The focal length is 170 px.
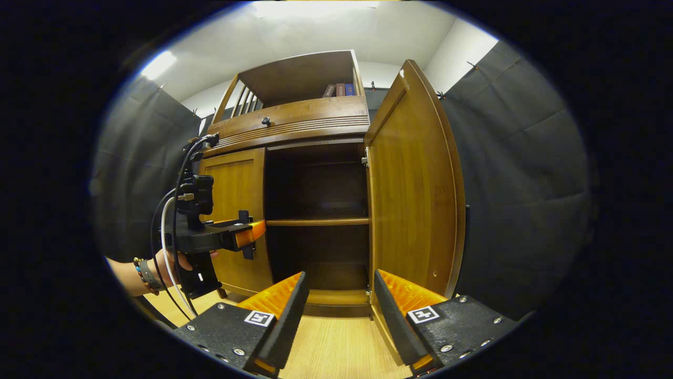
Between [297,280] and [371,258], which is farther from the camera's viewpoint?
[371,258]

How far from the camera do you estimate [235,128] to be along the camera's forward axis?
46.0 cm

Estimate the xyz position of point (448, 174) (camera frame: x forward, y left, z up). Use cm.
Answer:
(10.7, -8.4, 1.7)

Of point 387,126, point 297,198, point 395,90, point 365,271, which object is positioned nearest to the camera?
point 395,90

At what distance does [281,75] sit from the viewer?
0.64 meters

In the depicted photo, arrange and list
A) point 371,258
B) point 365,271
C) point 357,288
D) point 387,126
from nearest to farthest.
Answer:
point 387,126
point 371,258
point 357,288
point 365,271

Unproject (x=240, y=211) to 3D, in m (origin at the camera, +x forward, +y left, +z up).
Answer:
(0.388, 0.257, -0.054)

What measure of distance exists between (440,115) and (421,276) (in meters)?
0.17

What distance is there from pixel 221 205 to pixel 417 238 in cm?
52.8

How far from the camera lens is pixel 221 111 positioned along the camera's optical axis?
51.6cm

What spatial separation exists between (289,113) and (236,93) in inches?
52.23

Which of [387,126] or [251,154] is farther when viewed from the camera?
[251,154]

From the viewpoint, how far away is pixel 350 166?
30.28 inches

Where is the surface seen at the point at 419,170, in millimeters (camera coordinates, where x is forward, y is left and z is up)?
(156, -83, 26)

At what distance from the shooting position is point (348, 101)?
0.44 metres

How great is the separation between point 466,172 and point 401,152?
0.99 meters

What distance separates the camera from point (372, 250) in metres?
0.37

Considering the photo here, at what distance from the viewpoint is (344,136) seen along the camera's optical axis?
0.43 m

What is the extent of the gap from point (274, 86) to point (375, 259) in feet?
3.46

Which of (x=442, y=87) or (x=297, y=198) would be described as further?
(x=442, y=87)

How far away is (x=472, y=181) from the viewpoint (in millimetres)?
800

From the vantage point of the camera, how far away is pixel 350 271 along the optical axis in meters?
0.65

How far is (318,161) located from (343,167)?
0.490 ft
